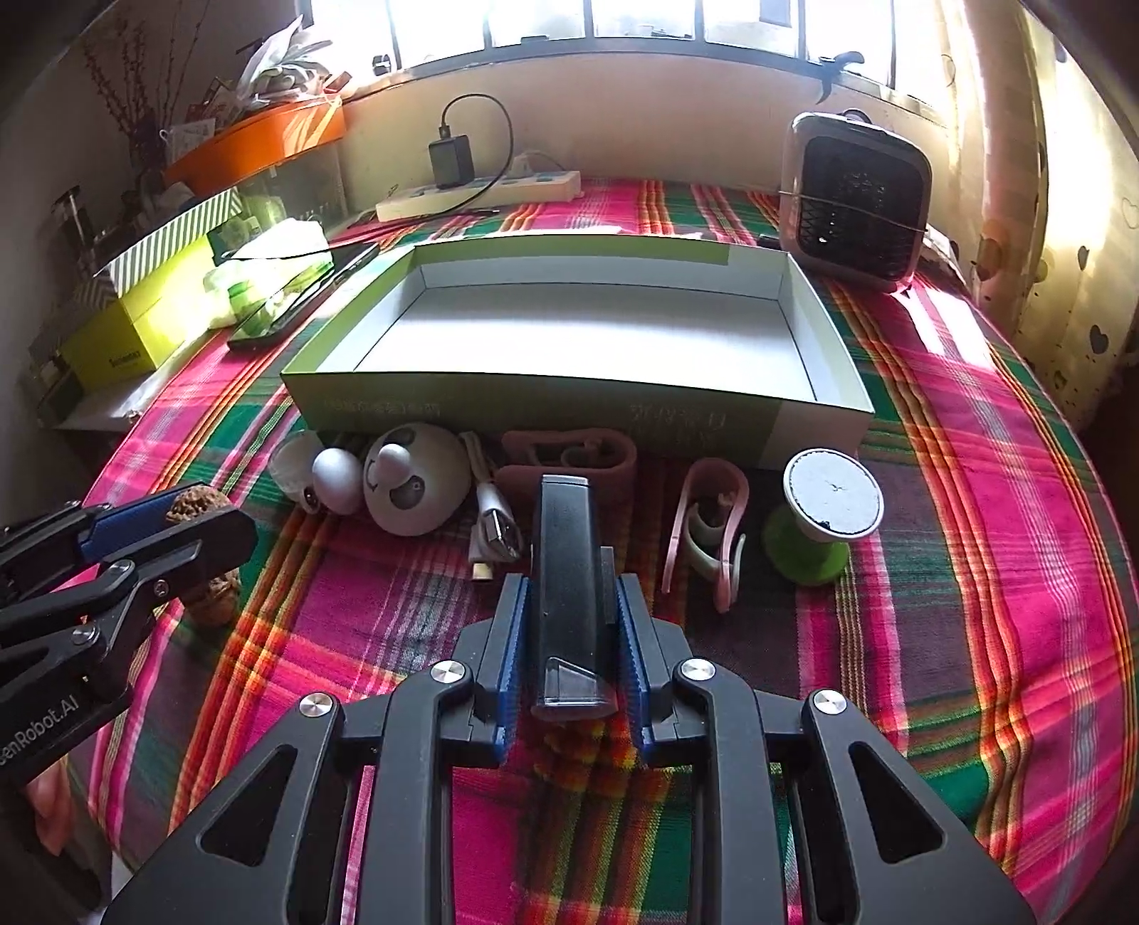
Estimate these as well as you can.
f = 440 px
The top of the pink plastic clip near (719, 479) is 17 mm above the table.
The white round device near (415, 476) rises 27 mm from the table.
